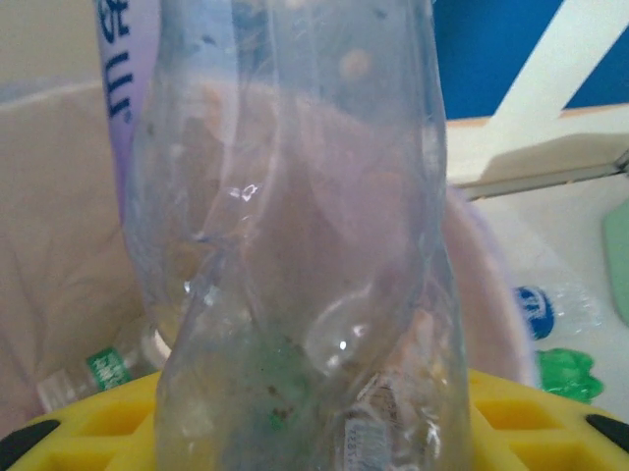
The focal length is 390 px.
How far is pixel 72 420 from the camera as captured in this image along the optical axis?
64 mm

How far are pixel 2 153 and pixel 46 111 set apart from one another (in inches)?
1.13

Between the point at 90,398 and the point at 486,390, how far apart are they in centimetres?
7.5

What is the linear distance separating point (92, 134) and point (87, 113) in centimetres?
1.3

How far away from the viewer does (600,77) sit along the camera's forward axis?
526 millimetres

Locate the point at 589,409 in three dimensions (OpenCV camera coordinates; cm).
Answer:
(4.7, 3.0, 6.5)

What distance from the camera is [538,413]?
6.7cm

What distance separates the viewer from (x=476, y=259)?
0.163 m

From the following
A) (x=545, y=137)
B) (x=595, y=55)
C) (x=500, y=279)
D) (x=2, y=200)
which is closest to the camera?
(x=500, y=279)

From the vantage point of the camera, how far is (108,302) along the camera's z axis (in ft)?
0.980

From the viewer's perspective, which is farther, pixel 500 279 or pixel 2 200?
pixel 2 200

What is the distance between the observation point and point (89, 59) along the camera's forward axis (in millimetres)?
309

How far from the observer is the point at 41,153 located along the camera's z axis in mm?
198

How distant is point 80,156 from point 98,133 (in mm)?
17

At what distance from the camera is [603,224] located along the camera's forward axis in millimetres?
604

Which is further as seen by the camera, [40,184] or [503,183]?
[503,183]

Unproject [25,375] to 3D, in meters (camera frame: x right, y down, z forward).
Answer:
(-0.181, 0.088, 0.239)
